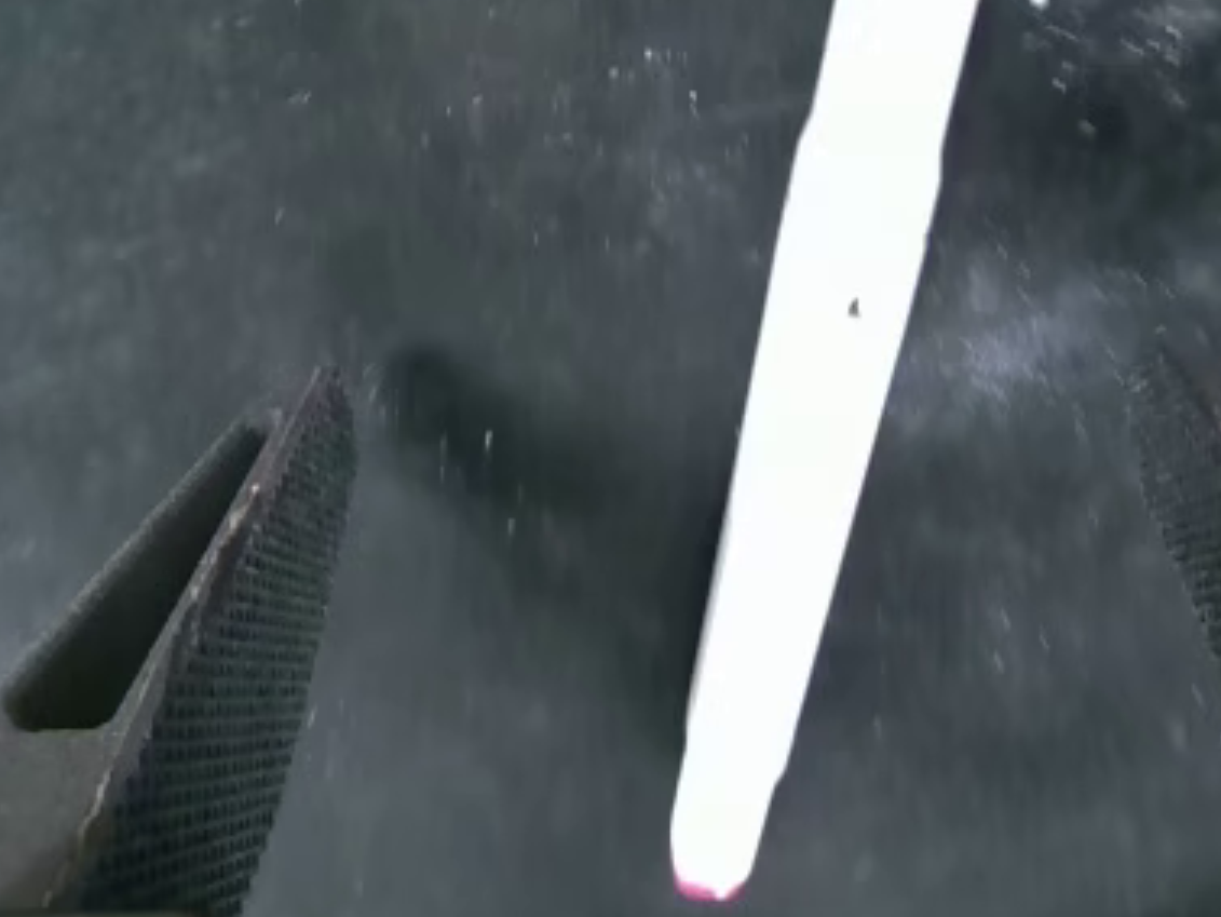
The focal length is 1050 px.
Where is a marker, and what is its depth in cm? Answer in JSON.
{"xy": [863, 179], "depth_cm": 11.7}
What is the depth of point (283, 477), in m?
0.101
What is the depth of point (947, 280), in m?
0.137
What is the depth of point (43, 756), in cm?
7.1
